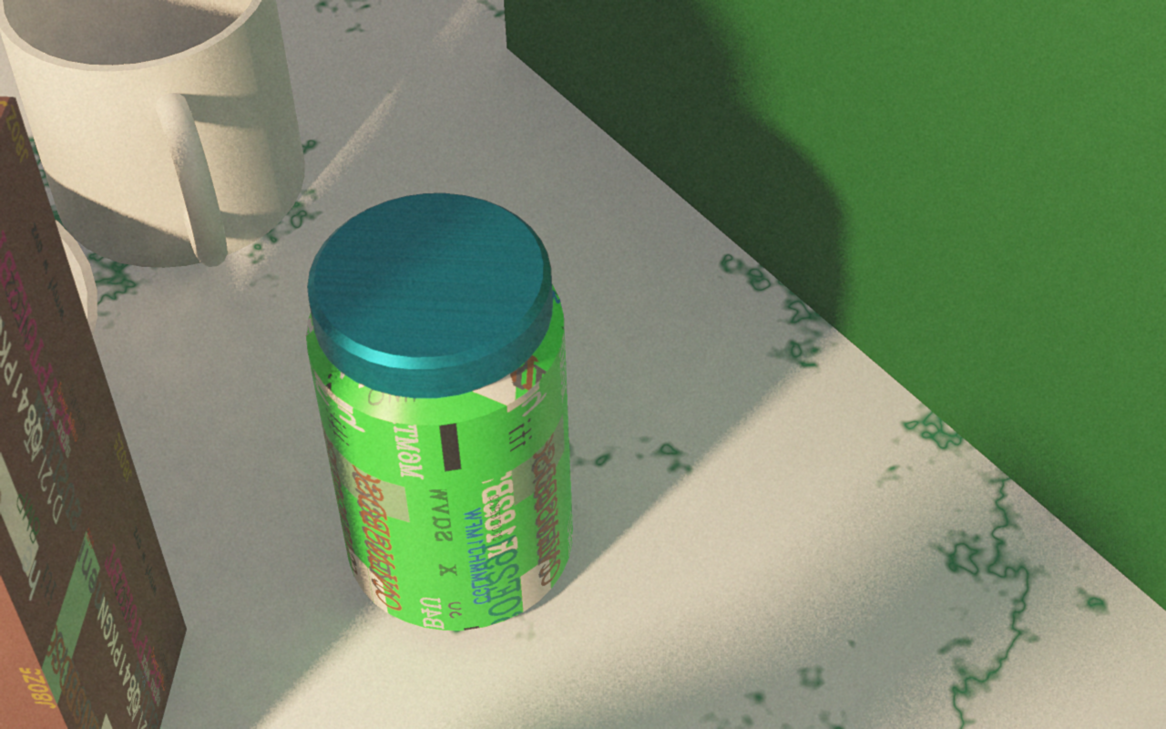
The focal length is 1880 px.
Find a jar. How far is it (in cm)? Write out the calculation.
Position in the image: (444, 407)
Endpoints: (321, 416), (567, 406)
Size in pixels = sqrt((567 - 321)**2 + (416 - 406)**2) = 246 px
Real size ~ 6.4 cm
Distance from the camera = focal length * real size / size in pixels = 1880 * 6.4 / 246 = 48.9 cm
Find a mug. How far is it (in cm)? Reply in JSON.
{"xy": [158, 116], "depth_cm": 58.4}
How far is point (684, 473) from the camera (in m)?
0.578
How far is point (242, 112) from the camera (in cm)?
61.0
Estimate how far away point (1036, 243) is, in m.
0.509
